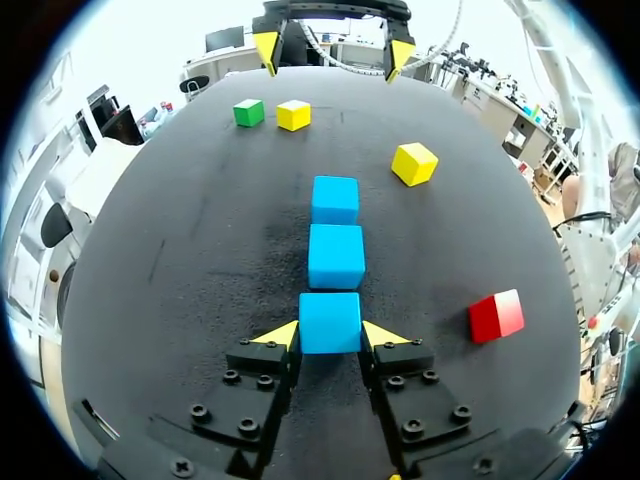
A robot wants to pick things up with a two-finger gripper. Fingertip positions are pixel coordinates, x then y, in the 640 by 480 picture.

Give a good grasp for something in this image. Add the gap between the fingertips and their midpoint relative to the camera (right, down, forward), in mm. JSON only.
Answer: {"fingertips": [[294, 263], [374, 265]], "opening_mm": 53, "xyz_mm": [3, 13, 136]}

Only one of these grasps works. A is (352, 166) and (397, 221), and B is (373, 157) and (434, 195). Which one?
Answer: B

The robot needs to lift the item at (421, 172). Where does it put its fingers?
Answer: [[388, 150], [432, 194]]

